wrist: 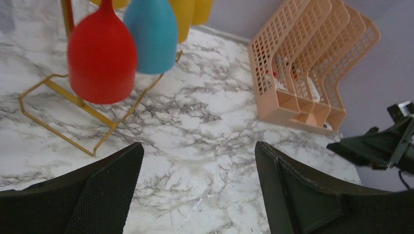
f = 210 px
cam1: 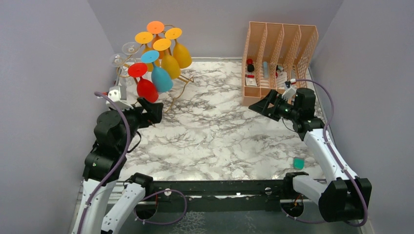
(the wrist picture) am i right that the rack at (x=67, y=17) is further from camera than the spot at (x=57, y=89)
no
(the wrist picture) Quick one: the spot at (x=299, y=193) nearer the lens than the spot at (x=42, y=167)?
yes
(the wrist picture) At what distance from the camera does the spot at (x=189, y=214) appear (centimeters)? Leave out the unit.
44.3
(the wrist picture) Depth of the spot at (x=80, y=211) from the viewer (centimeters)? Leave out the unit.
7.5
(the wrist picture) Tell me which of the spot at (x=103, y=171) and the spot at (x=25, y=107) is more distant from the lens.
spot at (x=25, y=107)
